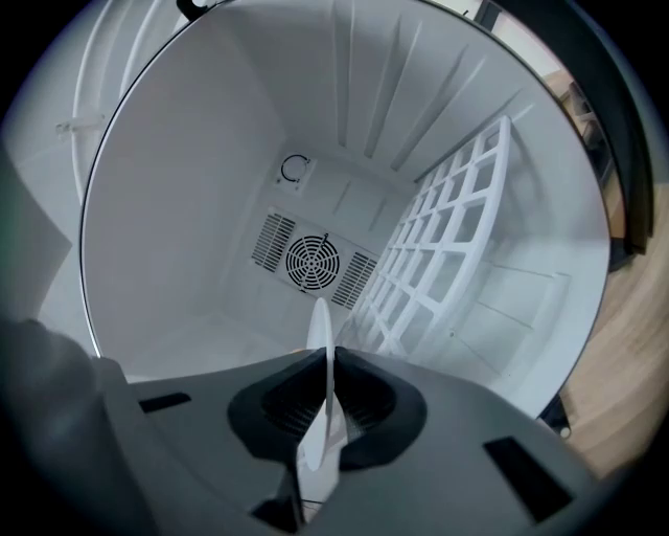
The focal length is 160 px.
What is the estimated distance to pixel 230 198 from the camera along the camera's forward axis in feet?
0.599

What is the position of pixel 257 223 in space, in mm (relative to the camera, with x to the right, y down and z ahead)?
(-122, -77, 233)

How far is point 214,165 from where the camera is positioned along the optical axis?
130 mm

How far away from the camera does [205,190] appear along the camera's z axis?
136mm

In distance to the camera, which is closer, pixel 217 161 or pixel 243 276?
pixel 217 161

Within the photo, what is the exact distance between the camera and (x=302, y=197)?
0.224 metres

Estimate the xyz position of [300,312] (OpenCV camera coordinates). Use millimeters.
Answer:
(-55, 68, 254)

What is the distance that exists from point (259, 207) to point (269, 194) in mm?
26

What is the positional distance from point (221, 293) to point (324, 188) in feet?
0.834

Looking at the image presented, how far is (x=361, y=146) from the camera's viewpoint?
0.171m

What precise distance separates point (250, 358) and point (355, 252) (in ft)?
0.772

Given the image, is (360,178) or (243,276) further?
(243,276)

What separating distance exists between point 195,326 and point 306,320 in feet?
0.620

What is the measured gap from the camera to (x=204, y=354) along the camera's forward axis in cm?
17.3

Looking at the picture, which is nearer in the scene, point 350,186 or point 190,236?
point 190,236

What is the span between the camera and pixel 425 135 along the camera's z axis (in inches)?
4.27

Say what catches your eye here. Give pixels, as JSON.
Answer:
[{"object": "wire shelf", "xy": [440, 262]}, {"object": "white plate", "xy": [320, 336]}]

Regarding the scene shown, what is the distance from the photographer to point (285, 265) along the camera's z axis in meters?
0.239
